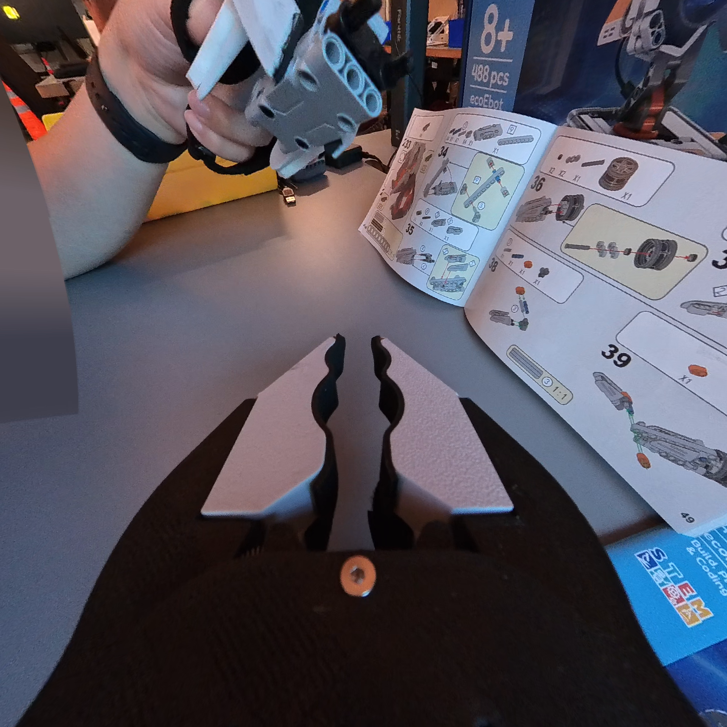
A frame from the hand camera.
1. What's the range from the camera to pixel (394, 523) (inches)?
Approximately 6.0 in.
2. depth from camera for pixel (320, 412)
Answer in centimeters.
10.2 cm.
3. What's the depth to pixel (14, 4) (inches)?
Looks like 149.8 in.
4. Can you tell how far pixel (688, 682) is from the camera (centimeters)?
It's about 10.7 cm away.
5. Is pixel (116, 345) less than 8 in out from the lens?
No.
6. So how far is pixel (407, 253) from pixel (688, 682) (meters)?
It's about 0.271 m.
